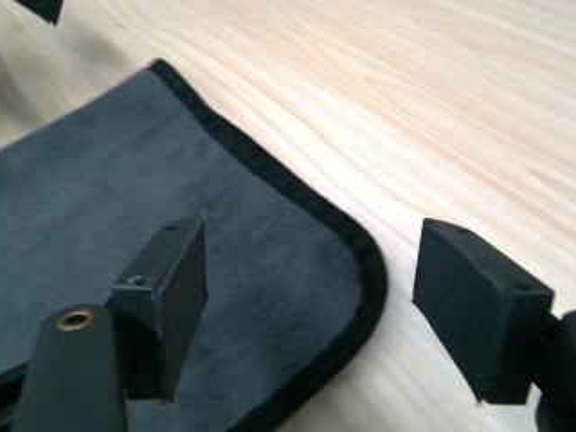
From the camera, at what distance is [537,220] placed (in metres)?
0.169

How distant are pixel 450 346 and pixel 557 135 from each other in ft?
0.521

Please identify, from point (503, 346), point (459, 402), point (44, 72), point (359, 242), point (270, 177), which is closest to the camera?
point (503, 346)

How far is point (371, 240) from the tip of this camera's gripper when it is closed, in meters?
0.050

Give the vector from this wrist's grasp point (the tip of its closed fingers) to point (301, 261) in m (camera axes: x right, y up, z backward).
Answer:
(0.001, -0.009, -0.041)

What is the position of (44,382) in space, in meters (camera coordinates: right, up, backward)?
(-0.033, -0.022, -0.050)

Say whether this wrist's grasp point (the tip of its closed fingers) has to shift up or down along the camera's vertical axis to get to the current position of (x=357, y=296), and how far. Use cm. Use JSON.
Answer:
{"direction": "down", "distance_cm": 2.1}

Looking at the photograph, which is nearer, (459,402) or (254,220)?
(459,402)

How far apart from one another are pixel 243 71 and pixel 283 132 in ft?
0.195

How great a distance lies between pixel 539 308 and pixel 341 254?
88 millimetres

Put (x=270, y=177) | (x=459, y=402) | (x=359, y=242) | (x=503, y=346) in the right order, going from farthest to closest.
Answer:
(x=270, y=177), (x=359, y=242), (x=459, y=402), (x=503, y=346)

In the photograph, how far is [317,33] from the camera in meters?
0.255

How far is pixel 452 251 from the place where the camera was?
87 millimetres

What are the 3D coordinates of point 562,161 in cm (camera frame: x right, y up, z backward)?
(12.8, 2.6, -18.6)

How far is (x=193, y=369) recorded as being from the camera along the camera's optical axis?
13.2 centimetres

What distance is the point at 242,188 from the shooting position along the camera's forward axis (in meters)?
0.176

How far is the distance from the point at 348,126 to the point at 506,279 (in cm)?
14.6

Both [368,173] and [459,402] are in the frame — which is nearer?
[459,402]

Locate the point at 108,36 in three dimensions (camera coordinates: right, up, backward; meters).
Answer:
(-0.125, 0.125, -0.267)

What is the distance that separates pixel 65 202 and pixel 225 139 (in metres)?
0.080

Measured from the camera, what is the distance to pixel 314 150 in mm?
198

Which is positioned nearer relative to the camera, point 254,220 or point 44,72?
point 254,220

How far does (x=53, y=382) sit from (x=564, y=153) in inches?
8.61

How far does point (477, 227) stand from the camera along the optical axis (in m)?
0.169

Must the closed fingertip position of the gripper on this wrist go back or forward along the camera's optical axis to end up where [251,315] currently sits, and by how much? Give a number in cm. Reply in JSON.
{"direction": "forward", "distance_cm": 3.0}

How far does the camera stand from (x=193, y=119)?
19.8 centimetres

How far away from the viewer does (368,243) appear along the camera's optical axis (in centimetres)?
15.4
